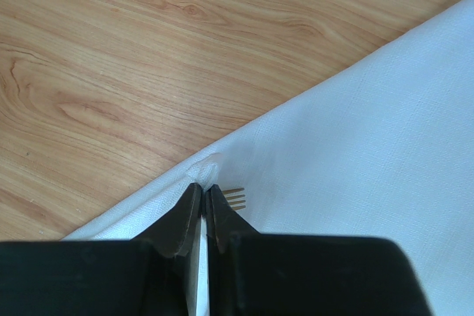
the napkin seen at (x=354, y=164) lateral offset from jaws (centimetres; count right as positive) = +8.6
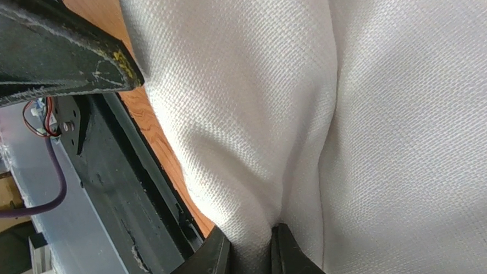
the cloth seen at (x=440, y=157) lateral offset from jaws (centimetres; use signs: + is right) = +5.5
